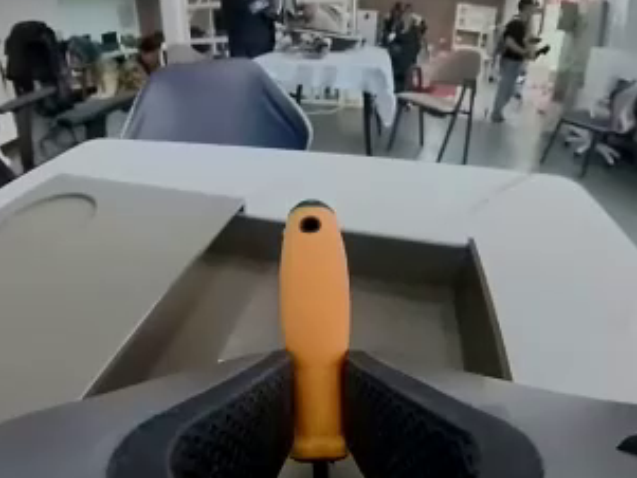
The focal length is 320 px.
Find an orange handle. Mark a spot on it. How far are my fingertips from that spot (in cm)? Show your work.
Where the fingertips would meet: at (330, 344), depth ≈ 11.0 cm
Orange handle: at (314, 271), depth ≈ 10.4 cm
Forward = object depth - fingertip depth = 10.4 - 11.0 = -0.6 cm
Right of the fingertips ≈ -0.6 cm
Down from the fingertips ≈ -2.9 cm
Distance = √(forward² + right² + down²) = √((-0.6)² + (-0.6)² + (-2.9)²) = 3.0 cm
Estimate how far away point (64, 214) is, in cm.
18.7
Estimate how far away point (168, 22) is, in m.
3.179
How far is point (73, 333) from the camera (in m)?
0.116
